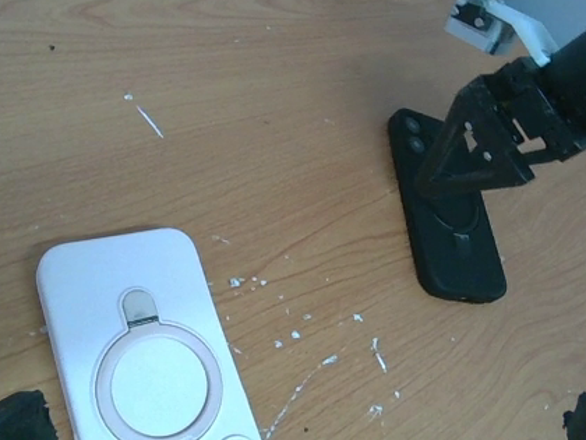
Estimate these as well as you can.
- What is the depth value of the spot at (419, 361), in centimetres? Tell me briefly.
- The spot at (419, 361) has a depth from the camera of 33.2cm.
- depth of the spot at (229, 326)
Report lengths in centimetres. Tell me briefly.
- The distance from the camera to the spot at (229, 326) is 28.2cm.
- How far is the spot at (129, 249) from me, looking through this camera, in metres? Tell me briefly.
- In this image, the depth of the spot at (129, 249) is roughly 0.262m.
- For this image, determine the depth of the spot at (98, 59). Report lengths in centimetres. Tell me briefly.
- The camera is separated from the spot at (98, 59) by 31.8cm.
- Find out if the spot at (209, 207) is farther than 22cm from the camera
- Yes.
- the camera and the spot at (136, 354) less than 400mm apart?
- Yes.
